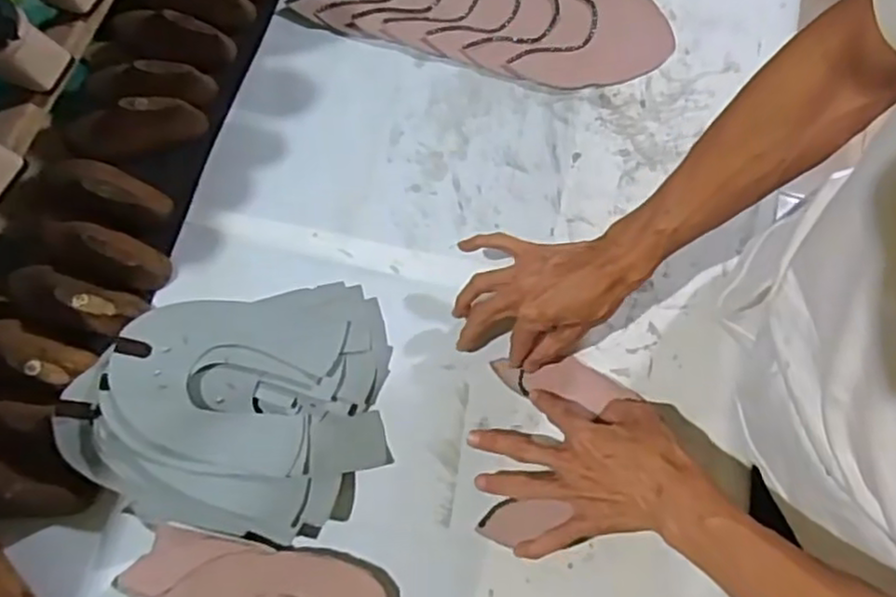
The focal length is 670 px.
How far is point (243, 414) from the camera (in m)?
0.518
